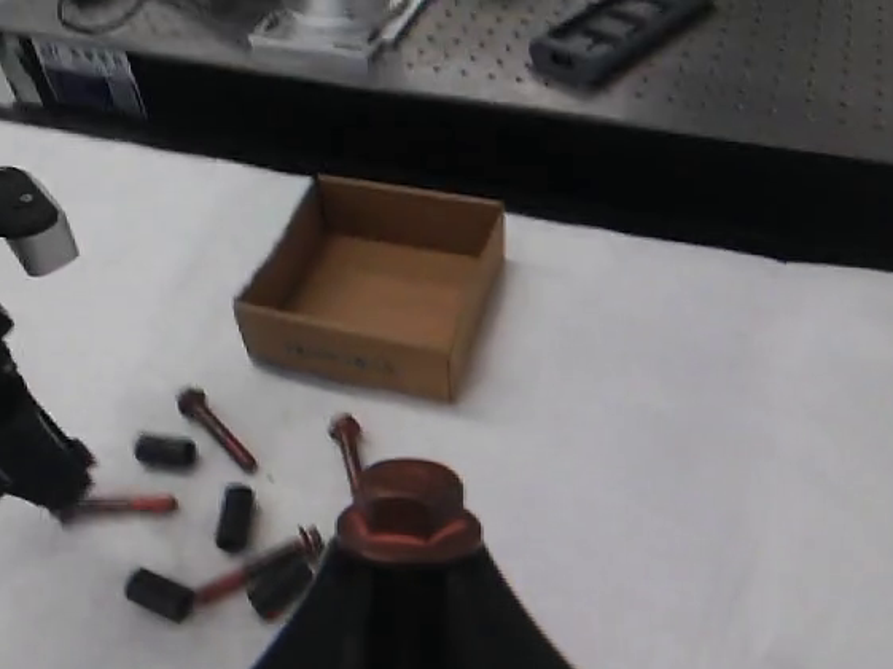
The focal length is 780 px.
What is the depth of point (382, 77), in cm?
68.3
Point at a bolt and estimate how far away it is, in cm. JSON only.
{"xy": [194, 406], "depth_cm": 50.5}
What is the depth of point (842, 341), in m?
0.515
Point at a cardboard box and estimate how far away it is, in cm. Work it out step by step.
Location: (371, 290)
Edge pixels: (264, 264), (485, 304)
Size in pixels = sqrt((485 - 264)^2 + (304 - 264)^2) = 225 px
True size: about 15.5 cm
Depth = focal length * true size / size in pixels = 780 * 15.5 / 225 = 53.7 cm
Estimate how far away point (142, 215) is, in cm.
66.3
